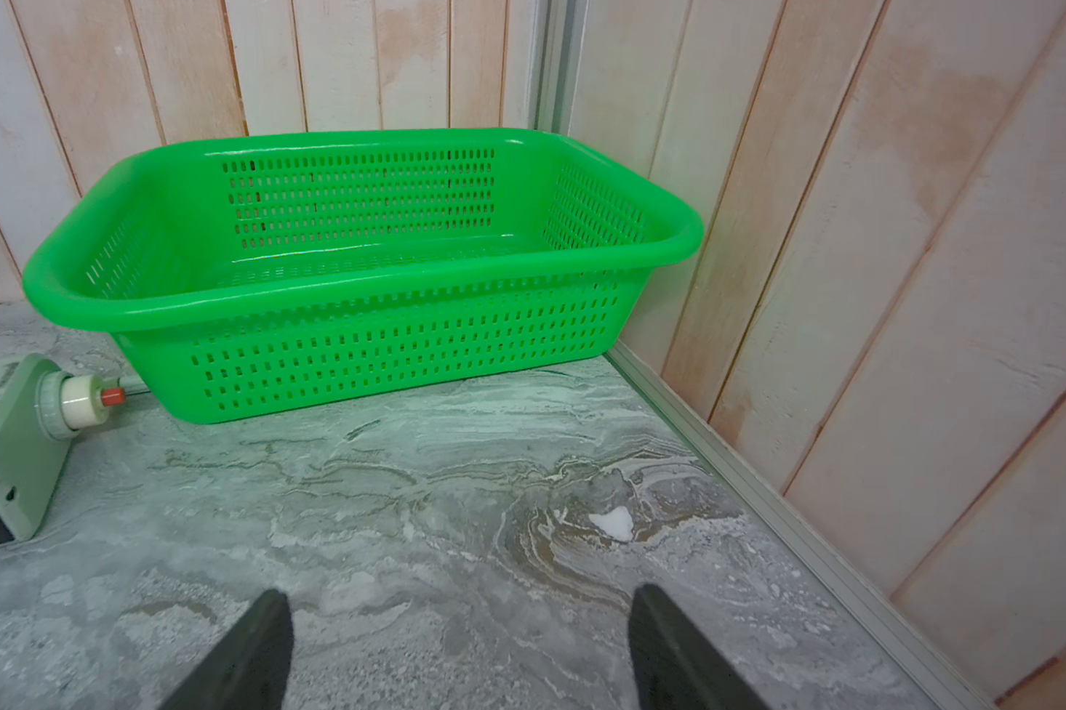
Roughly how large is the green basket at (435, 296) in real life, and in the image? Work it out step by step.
Actual size ≈ 35.3 cm
Edges: (39, 310), (677, 198)
Apparent size = √((677 − 39)² + (310 − 198)²) = 648 px
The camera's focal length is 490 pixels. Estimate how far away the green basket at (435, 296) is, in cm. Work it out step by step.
Depth = focal length × actual size / apparent size = 490 × 35.3 / 648 = 26.7 cm
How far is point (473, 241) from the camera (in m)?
0.489
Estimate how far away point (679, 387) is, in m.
0.396
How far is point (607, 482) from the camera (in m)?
0.266
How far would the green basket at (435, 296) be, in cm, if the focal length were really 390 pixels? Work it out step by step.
Depth = focal length × actual size / apparent size = 390 × 35.3 / 648 = 21.2 cm
